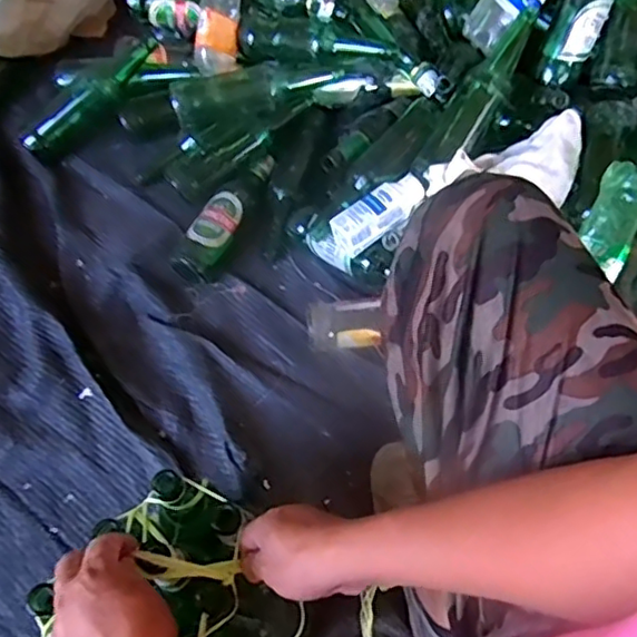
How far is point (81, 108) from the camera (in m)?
1.028
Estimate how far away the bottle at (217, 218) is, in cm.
100.3
